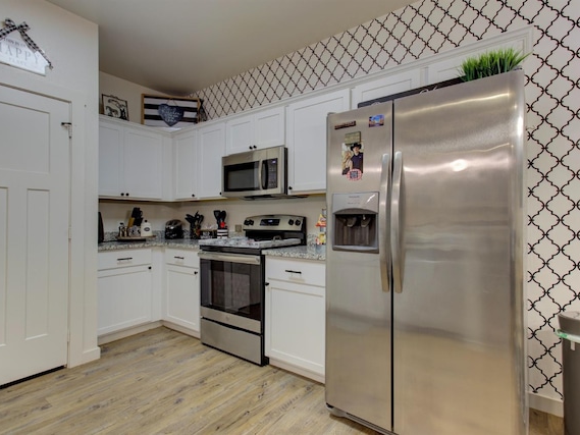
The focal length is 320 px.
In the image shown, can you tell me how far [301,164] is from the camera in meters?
2.65

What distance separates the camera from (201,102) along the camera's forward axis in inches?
157

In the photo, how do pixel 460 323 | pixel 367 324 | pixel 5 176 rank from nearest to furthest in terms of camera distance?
pixel 460 323, pixel 367 324, pixel 5 176

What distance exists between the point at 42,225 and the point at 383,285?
2.39 m

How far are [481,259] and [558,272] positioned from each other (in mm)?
936

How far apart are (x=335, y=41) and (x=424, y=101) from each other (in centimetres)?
174

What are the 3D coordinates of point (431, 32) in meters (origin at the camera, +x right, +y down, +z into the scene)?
(1.06, -1.39, 2.39)

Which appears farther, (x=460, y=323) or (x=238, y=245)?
(x=238, y=245)

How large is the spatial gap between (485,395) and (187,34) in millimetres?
3266

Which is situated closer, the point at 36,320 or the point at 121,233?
the point at 36,320

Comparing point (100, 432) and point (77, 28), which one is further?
point (77, 28)

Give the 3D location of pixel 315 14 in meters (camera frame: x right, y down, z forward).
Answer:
(0.20, -1.63, 2.56)

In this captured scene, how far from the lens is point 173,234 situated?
3820 millimetres

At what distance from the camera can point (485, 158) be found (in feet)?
4.43

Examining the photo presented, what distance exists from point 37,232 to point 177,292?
49.6 inches

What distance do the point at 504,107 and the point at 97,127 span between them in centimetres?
277

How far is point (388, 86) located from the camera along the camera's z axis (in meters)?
2.26

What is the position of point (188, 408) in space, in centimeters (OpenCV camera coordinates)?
(-62, 115, 191)

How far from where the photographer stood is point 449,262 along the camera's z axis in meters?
1.44

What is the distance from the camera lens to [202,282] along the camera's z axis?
2.85 m

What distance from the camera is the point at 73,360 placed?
2.43 meters

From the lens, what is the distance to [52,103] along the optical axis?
2333 millimetres

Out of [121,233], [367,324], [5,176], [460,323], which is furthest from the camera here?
[121,233]
